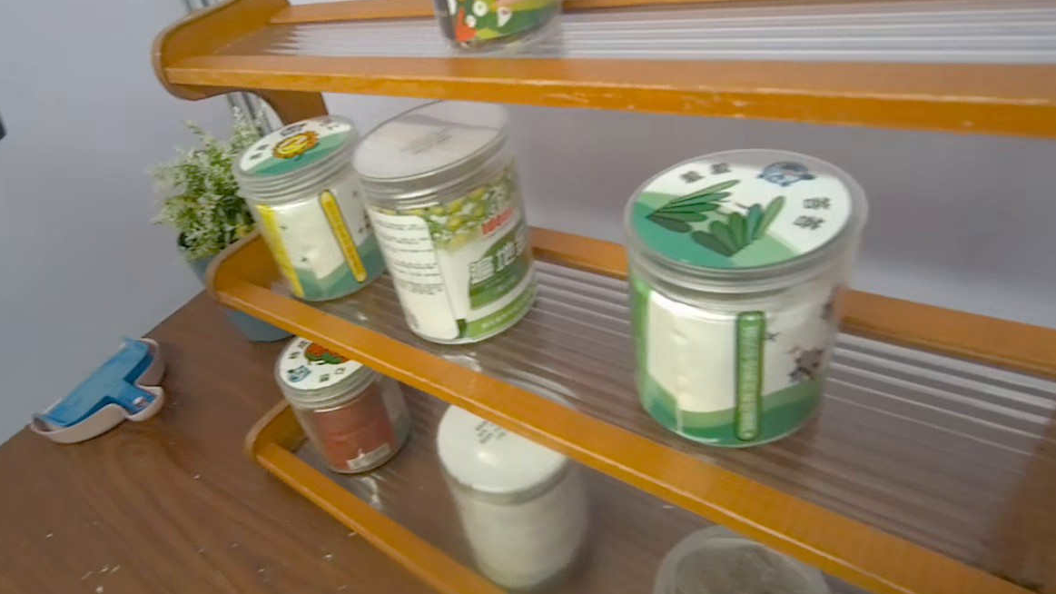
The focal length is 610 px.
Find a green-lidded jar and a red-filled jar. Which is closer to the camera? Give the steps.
Green-lidded jar: at (745, 224), depth ≈ 22.5 cm
Red-filled jar: at (352, 413), depth ≈ 46.1 cm
Depths: 22.5 < 46.1
Closer to the camera: green-lidded jar
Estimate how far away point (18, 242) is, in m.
0.664
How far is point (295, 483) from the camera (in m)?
0.500
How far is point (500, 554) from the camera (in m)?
0.367
